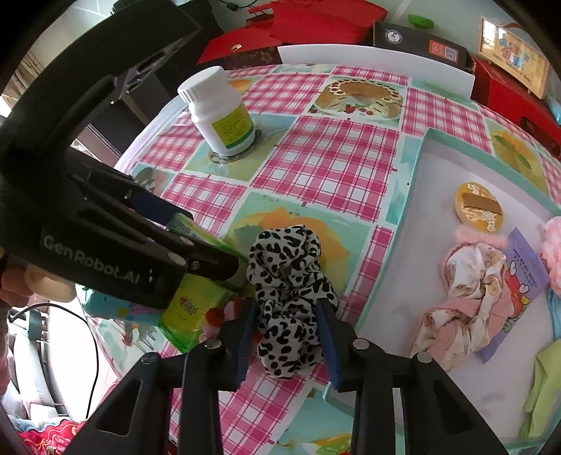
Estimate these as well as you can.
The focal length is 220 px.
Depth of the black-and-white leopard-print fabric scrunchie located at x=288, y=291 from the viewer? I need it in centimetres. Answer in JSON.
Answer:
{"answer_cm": 13.0}
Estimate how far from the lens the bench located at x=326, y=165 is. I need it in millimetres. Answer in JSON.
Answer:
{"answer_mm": 190}
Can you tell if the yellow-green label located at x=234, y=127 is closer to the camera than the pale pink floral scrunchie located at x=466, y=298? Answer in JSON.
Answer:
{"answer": false}
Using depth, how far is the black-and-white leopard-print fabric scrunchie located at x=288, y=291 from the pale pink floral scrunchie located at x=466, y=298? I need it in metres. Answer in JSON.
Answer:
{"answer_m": 0.114}
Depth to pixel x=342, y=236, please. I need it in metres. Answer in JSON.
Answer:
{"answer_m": 0.159}
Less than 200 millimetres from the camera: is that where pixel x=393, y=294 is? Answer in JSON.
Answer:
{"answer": true}
